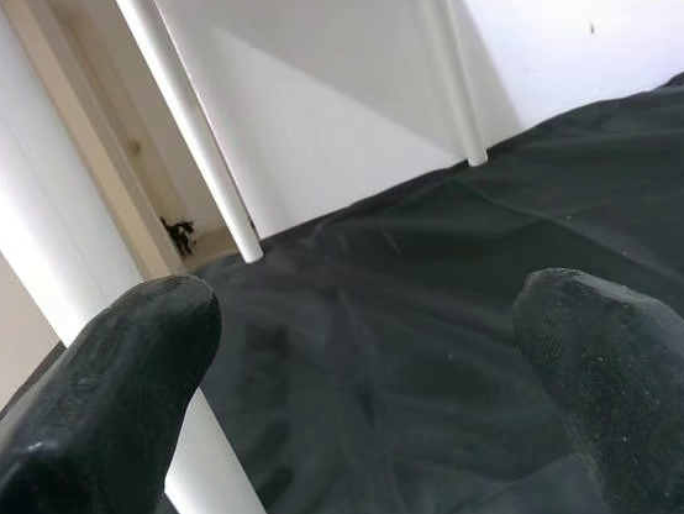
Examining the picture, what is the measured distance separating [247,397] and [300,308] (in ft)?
0.387

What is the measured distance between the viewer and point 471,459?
0.233 m

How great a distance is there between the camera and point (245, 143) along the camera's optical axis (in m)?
0.656

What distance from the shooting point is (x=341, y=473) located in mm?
252

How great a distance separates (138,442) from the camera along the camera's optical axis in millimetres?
66

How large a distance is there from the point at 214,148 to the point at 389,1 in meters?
0.290

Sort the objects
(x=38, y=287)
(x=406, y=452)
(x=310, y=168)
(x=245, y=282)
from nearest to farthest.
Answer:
(x=38, y=287) < (x=406, y=452) < (x=245, y=282) < (x=310, y=168)

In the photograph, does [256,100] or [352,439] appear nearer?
[352,439]

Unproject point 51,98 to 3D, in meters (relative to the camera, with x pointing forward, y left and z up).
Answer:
(0.140, 0.083, 0.045)

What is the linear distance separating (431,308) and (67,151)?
0.916ft

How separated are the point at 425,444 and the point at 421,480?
22 mm

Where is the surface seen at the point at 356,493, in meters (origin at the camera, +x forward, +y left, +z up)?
(0.238, -0.007, -0.114)

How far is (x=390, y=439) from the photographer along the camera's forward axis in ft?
0.858

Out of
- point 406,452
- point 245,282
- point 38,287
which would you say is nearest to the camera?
point 38,287

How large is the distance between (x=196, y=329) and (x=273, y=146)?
1.963ft

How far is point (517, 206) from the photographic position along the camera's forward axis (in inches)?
19.25

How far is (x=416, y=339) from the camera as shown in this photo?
339mm

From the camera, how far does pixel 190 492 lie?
170 mm

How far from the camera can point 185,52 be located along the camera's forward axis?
1.991ft

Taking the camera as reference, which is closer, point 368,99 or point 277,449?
point 277,449

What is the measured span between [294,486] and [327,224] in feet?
1.401

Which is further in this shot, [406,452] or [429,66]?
[429,66]

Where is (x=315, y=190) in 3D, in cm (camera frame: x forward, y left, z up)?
(68.5, 3.6, 9.0)
